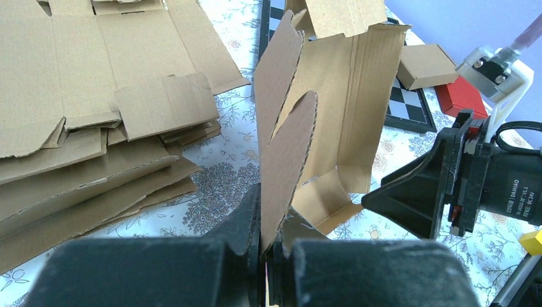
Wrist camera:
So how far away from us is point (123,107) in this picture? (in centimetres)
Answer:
24.6 cm
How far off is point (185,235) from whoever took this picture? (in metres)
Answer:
0.295 m
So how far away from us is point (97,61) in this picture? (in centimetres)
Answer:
31.3 cm
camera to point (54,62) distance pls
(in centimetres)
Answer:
29.7 cm
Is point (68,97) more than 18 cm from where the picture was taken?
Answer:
yes
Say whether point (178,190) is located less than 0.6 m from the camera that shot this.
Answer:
yes
